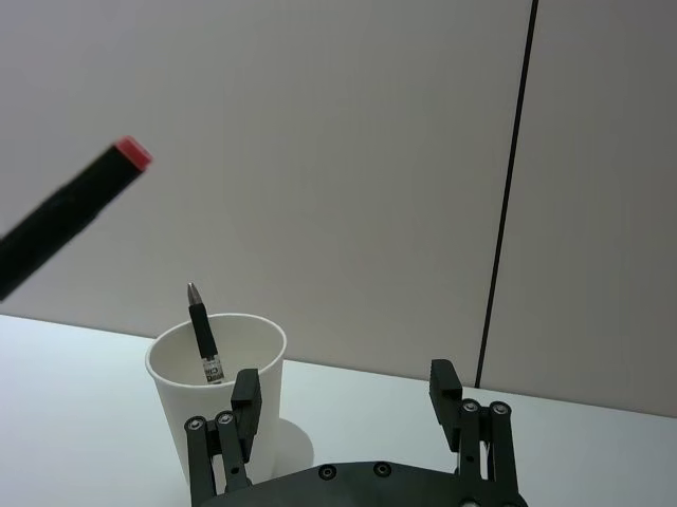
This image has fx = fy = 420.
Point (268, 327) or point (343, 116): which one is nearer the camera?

point (268, 327)

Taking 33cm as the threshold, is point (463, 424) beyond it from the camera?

no

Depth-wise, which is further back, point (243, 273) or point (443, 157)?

point (243, 273)

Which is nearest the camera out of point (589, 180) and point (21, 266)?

point (21, 266)

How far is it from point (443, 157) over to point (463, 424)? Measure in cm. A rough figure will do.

25cm

